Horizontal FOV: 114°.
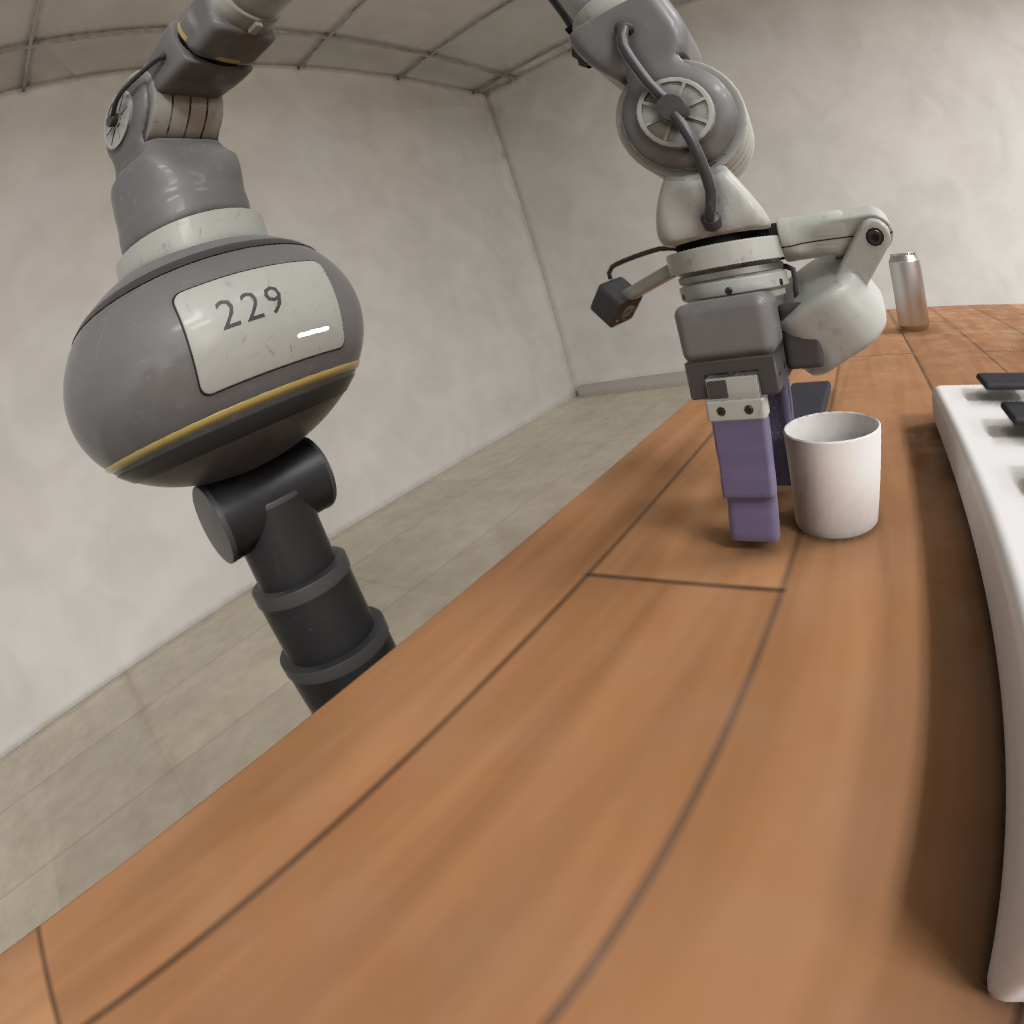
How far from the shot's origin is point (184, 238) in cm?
34.2

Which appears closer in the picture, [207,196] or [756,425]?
[756,425]

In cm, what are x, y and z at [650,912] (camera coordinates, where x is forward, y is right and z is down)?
(11.4, 4.0, 11.6)

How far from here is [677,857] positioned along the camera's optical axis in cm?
12.9

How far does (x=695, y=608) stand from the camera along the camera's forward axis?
247 millimetres

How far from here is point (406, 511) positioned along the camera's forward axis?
3181 millimetres

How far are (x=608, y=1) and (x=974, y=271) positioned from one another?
4.33 m

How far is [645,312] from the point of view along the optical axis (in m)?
4.34

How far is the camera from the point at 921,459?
30.3 centimetres

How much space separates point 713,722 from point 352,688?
0.619 feet

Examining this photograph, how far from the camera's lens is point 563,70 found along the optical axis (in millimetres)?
3515

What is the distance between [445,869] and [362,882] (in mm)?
32

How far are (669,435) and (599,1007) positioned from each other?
506mm

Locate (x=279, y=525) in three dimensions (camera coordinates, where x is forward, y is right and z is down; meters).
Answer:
(0.492, -0.238, 0.014)

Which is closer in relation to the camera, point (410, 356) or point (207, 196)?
point (207, 196)

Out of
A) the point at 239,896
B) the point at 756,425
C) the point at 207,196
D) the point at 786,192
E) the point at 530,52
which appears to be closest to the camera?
the point at 239,896

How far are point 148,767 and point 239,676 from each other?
21.63 inches

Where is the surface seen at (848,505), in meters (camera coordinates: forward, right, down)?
(0.243, 0.185, -0.004)

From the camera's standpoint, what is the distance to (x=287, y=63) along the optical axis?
246.7 centimetres

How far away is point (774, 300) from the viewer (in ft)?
0.74

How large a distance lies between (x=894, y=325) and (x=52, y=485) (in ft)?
10.55

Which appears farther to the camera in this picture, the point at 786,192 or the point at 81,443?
the point at 786,192

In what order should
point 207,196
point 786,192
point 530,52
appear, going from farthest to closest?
point 530,52 → point 786,192 → point 207,196
